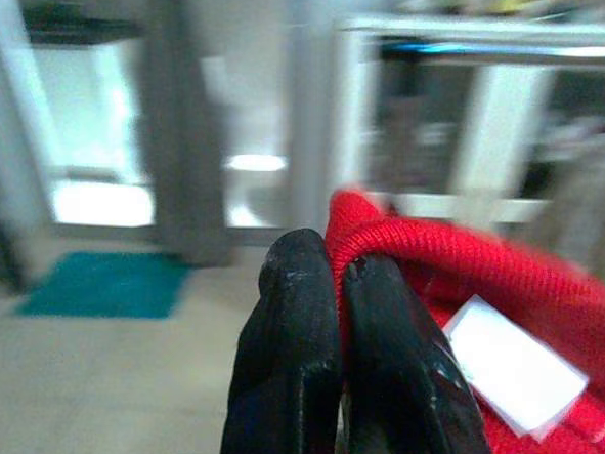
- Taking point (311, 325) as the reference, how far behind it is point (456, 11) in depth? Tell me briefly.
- 912 millimeters.
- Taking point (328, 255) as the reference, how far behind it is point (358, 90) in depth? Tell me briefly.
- 805 millimeters.
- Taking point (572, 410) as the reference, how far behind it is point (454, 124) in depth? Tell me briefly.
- 867 millimeters.
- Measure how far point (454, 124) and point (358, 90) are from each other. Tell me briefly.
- I'd say 246 millimeters.
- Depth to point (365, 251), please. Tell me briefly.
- I'd say 76 millimeters.
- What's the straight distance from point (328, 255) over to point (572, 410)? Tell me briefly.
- 63 millimeters
